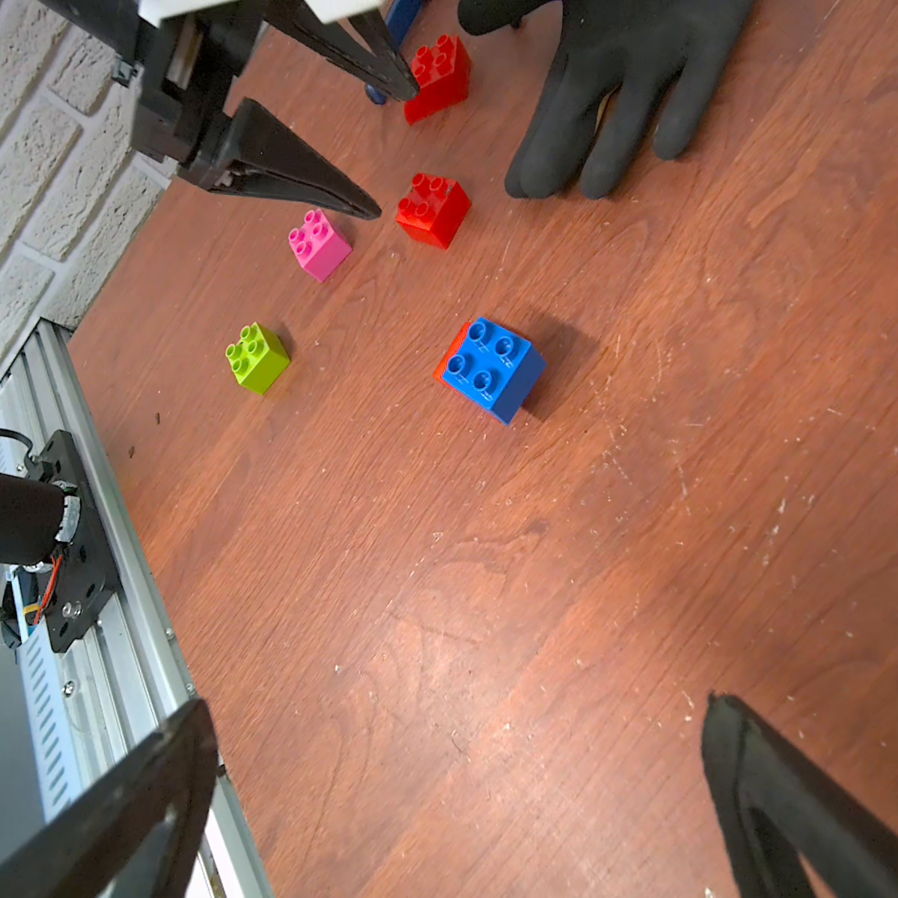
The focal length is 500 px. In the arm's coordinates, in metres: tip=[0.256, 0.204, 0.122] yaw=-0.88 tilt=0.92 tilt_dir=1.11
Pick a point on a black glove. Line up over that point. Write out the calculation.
Black glove: pixel (625, 42)
Going straight down, the gripper lands at: (611, 684)
Gap right in the picture ≈ 0.040 m
Gap up in the picture ≈ 0.272 m
Picture right, in the arm's axes = (cos(yaw), sin(yaw)) = (cos(-0.88), sin(-0.88)) = (0.637, -0.771)
Picture up, in the arm's axes = (-sin(yaw), cos(yaw)) = (0.771, 0.637)
Move = gap right * picture right + gap up * picture up = 0.040 * (0.637, -0.771) + 0.272 * (0.771, 0.637) = (0.235, 0.142) m
New position = tip + move = (0.256, 0.204) + (0.235, 0.142) = (0.491, 0.346) m
Length of the move = sqrt(0.235^2 + 0.142^2) = 0.275 m
Lined up before the move (within 0.02 m)? 0.275 >= 0.02, so no
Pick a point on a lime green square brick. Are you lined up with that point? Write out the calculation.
Lime green square brick: pixel (257, 357)
Going straight down, the gripper lands at: (611, 684)
Gap right in the picture ≈ -0.208 m
Gap up in the picture ≈ 0.176 m
Picture right, in the arm's axes = (cos(yaw), sin(yaw)) = (cos(-0.88), sin(-0.88)) = (0.637, -0.771)
Picture up, in the arm's axes = (-sin(yaw), cos(yaw)) = (0.771, 0.637)
Move = gap right * picture right + gap up * picture up = -0.208 * (0.637, -0.771) + 0.176 * (0.771, 0.637) = (0.003, 0.272) m
New position = tip + move = (0.256, 0.204) + (0.003, 0.272) = (0.259, 0.476) m
Length of the move = sqrt(0.003^2 + 0.272^2) = 0.272 m
Lined up (within 0.02 m)? 0.272 >= 0.02, so no
